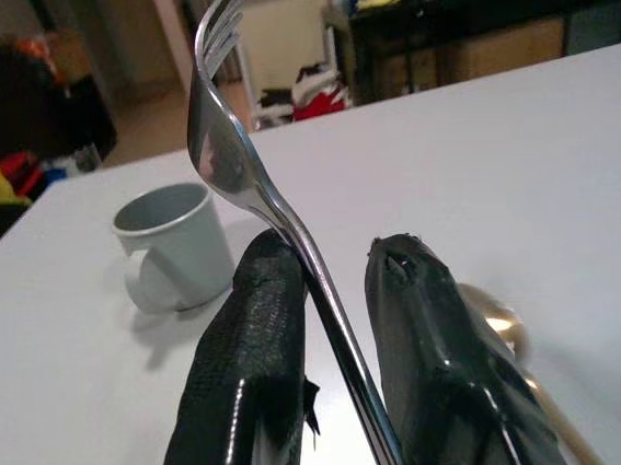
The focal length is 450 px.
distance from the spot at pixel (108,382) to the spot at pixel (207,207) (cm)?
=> Roughly 14.1 centimetres in a straight line.
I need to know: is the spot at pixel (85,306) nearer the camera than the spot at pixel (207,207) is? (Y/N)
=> N
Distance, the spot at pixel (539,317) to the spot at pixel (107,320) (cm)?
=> Just about 32.0 centimetres.
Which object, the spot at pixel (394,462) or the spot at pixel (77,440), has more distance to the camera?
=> The spot at pixel (77,440) lies farther out.
